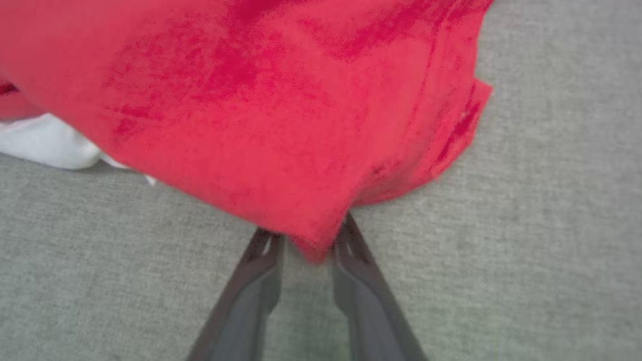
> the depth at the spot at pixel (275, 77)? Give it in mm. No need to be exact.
Approx. 109 millimeters
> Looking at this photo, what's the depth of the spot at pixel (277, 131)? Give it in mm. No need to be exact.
Approx. 102 millimeters
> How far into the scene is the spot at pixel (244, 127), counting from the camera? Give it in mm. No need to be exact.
Approx. 101 millimeters
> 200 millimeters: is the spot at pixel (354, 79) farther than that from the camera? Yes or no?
No
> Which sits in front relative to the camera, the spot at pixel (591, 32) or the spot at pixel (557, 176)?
The spot at pixel (557, 176)
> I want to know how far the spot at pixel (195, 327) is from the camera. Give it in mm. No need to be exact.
Approx. 100 millimeters
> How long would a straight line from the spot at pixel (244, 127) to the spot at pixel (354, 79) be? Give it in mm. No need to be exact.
Approx. 42 millimeters
